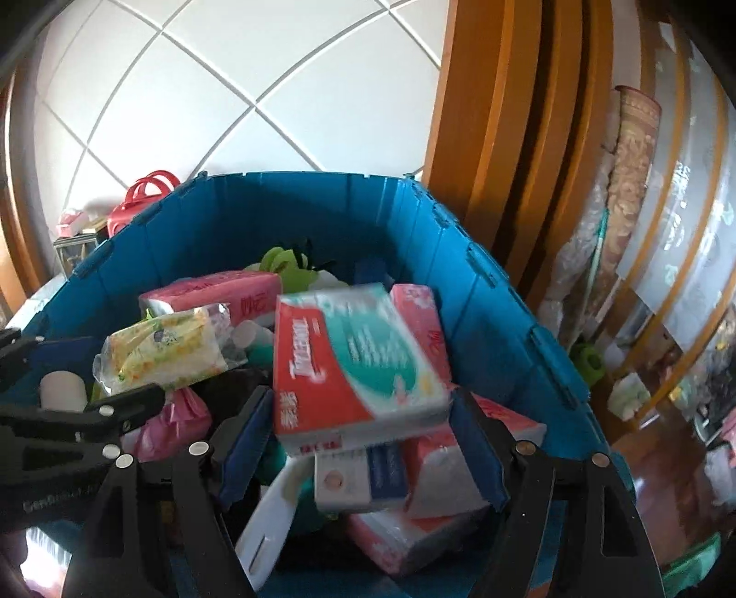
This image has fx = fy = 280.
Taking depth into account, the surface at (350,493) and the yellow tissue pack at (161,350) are 0.128 meters apart.
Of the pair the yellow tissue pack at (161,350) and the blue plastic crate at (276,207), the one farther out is the blue plastic crate.
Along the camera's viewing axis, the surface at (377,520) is 0.123 meters out.
